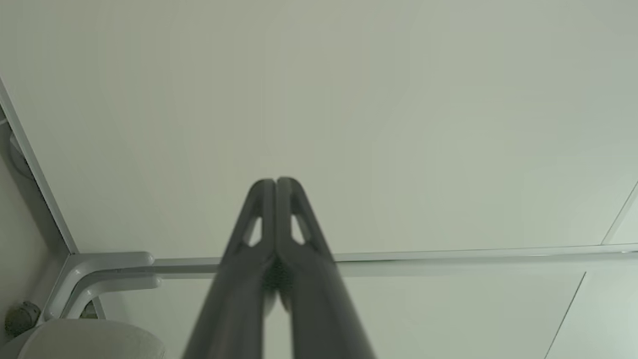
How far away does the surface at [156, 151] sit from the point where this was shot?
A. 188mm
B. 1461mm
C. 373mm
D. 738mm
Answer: D
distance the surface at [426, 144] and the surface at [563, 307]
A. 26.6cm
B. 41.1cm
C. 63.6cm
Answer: C
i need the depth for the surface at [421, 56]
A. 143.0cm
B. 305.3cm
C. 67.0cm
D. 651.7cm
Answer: C
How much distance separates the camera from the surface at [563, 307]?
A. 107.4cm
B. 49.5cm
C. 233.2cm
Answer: A
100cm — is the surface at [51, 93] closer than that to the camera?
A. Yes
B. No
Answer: A
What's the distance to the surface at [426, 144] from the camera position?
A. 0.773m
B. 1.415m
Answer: A
